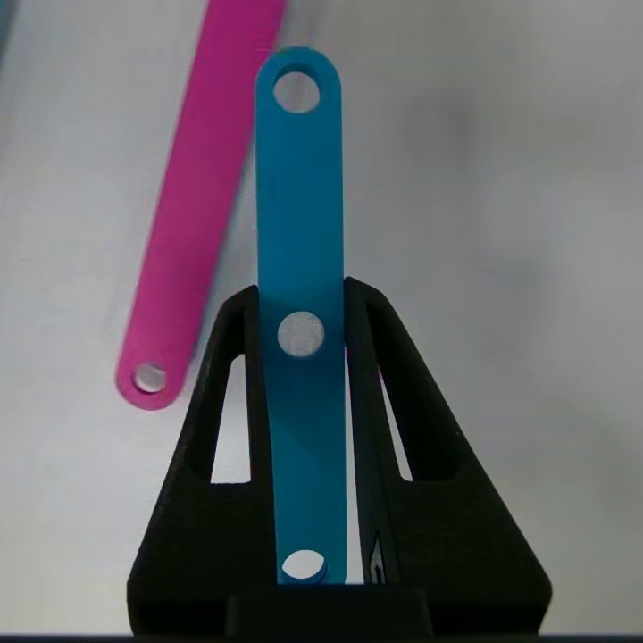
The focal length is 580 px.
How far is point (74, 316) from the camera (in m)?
0.176
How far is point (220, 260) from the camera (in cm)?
17.3
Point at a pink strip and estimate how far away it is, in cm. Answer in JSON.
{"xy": [170, 264], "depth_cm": 16.5}
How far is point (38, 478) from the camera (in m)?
0.183
